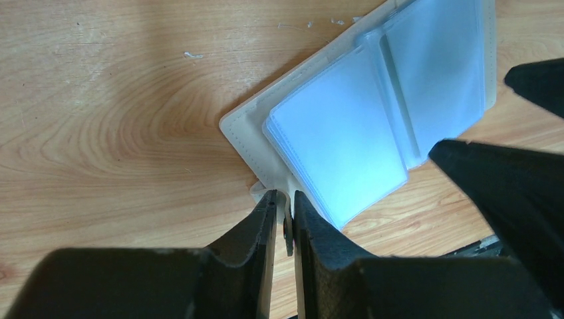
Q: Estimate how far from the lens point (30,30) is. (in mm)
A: 92 mm
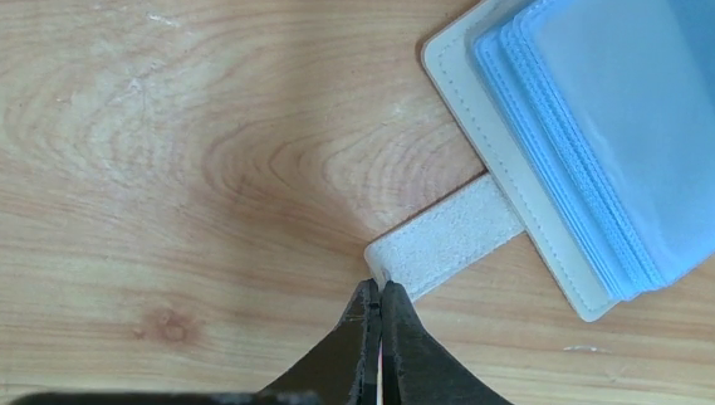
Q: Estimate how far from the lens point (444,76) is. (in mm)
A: 143 mm
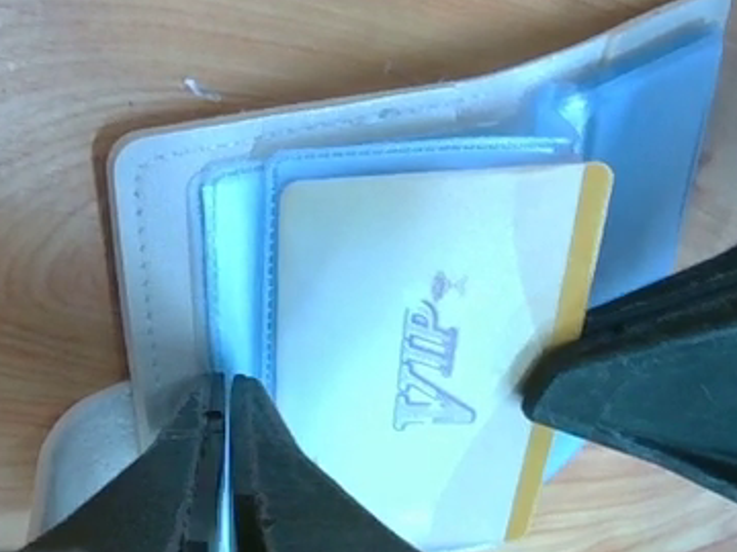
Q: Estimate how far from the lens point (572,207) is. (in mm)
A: 150 mm
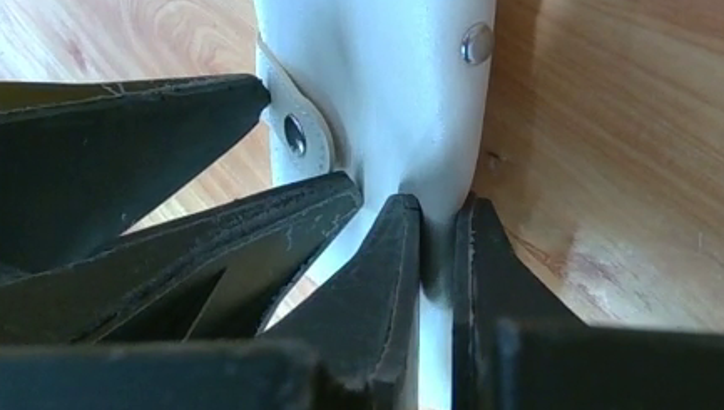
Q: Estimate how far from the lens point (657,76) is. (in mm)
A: 113 mm
